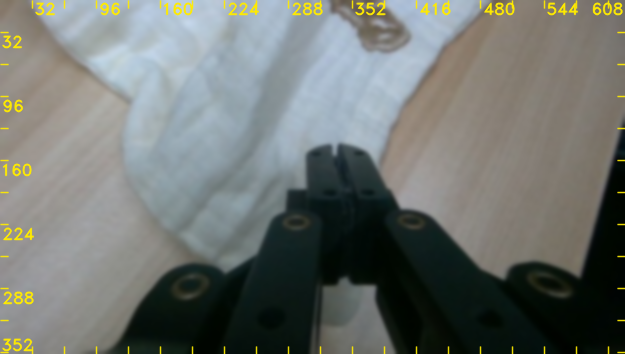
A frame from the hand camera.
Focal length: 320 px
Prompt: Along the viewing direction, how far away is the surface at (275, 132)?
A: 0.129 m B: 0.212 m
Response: A

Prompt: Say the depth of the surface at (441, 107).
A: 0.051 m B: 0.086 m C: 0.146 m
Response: C

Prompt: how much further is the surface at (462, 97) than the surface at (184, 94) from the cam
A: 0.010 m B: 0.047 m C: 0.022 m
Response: C

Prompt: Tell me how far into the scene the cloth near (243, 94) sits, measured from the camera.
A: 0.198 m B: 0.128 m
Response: B

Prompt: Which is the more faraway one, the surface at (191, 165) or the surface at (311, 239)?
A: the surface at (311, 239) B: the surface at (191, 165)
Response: B

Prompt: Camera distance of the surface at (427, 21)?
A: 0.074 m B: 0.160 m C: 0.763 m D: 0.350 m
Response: B

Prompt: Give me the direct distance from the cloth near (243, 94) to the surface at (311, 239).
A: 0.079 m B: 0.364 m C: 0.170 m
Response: A

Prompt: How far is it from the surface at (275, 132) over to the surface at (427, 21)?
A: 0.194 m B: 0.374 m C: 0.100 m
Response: C

